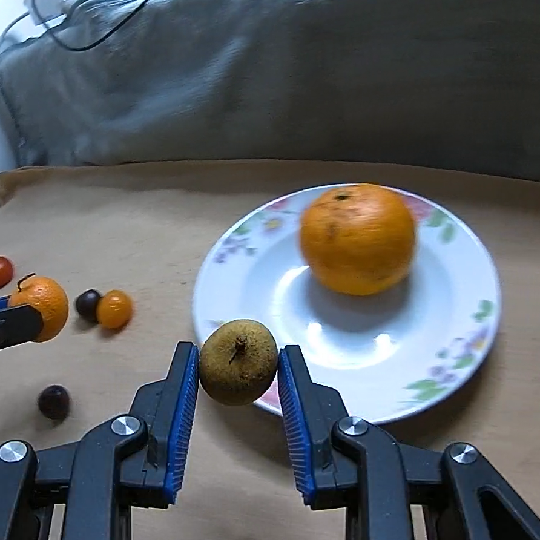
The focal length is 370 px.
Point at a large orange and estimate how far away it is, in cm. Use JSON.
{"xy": [359, 246], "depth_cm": 19.1}
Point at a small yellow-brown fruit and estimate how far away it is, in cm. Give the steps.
Position in the image: (239, 370)
Edges: (238, 319), (239, 405)
Size in the image = √((239 − 238)² + (405 − 319)²) = 86 px
Real size ≈ 2.8 cm
Distance from the camera = focal length × real size / size in the image = 370 × 2.8 / 86 = 12.0 cm
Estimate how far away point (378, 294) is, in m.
0.222
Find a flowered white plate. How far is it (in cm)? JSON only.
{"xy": [462, 363], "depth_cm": 15.1}
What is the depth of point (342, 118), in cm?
27.4
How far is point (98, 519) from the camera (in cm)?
5.0
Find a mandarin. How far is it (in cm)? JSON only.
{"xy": [44, 306], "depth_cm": 17.7}
